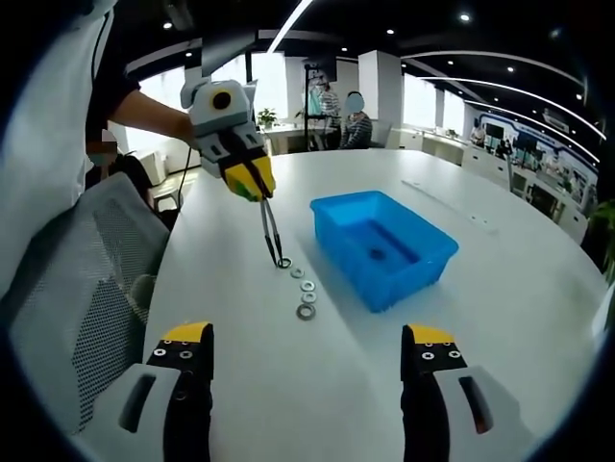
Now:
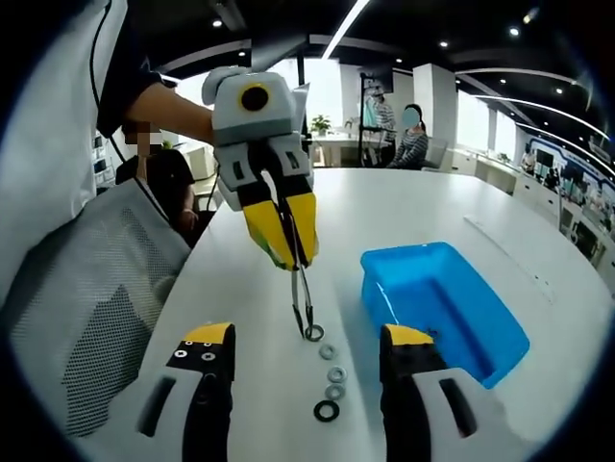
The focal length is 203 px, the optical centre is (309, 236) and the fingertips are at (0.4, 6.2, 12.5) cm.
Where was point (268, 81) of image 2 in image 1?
[230, 87]
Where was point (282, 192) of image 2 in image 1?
[248, 158]
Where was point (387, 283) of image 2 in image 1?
[335, 223]
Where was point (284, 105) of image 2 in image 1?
[242, 102]
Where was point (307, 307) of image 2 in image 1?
[275, 235]
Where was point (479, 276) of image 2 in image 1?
[411, 211]
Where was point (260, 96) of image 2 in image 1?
[225, 98]
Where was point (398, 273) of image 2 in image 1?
[343, 216]
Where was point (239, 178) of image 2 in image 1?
[218, 154]
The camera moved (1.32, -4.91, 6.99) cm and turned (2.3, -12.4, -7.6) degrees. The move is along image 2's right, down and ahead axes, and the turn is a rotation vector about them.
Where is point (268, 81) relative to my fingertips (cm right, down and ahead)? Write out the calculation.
Match in image 1: (230, 87)
Lens distortion: too large to triangulate
Estimated depth ≈ 13.2 cm
Right of the camera ≈ -3.4 cm
Down from the camera ≈ -13.0 cm
Offset = (right, down, depth) - fingertips = (-3.4, -13.0, 13.2) - (0.4, 6.2, 12.5) = (-3.8, -19.2, 0.7) cm
Between the fingers? no
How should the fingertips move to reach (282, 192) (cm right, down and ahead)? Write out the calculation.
Match in image 1: (248, 158)
Lens distortion: too large to triangulate
Estimated depth ≈ 14.3 cm
Right of the camera = (x - centre x) · depth / focal length = (282 - 309) · 14.3 / 203 = -1.9 cm
Down from the camera = (y - centre y) · depth / focal length = (192 - 236) · 14.3 / 203 = -3.1 cm
Offset = (right, down, depth) - fingertips = (-1.9, -3.1, 14.3) - (0.4, 6.2, 12.5) = (-2.3, -9.3, 1.8) cm
Between the fingers? no
